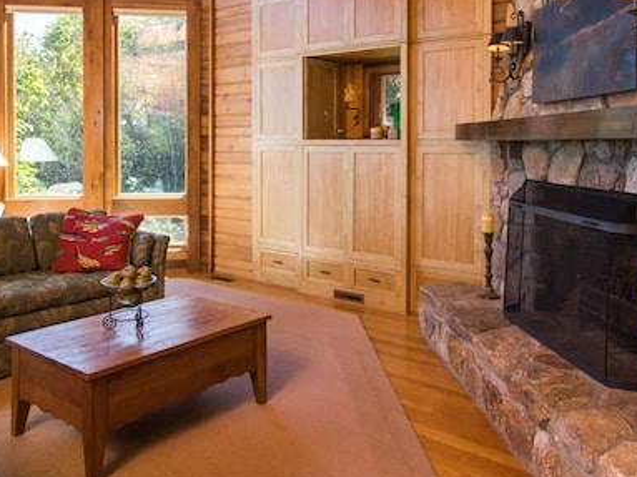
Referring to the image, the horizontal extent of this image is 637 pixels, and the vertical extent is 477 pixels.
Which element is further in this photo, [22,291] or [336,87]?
[336,87]

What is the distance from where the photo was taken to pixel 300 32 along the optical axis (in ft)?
18.5

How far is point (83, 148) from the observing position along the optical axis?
6581 millimetres

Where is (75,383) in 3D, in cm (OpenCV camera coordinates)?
(-96, 57, 256)

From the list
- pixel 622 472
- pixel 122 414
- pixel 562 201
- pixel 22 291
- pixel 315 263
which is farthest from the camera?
pixel 315 263

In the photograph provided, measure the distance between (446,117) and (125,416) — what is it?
3.22 m

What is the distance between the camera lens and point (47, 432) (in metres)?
2.94

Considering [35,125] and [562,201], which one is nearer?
[562,201]

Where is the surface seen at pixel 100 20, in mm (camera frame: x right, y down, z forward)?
(-2168, -2172, 6481)

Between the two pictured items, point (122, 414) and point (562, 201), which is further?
point (562, 201)

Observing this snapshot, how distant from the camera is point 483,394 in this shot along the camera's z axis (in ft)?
10.3

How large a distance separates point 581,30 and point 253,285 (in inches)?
154

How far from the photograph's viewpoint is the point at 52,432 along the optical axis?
2.94 meters

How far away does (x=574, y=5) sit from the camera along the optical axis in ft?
10.4

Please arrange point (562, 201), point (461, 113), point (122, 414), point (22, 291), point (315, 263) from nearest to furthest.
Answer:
1. point (122, 414)
2. point (562, 201)
3. point (22, 291)
4. point (461, 113)
5. point (315, 263)

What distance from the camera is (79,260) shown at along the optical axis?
171 inches

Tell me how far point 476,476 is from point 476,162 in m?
2.64

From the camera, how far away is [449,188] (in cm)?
481

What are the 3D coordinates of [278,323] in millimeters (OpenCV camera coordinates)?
(-294, 630, 4779)

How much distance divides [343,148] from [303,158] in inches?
17.6

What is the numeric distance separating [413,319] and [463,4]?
2.36m

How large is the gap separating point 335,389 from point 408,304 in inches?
67.8

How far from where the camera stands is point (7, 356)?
3686mm
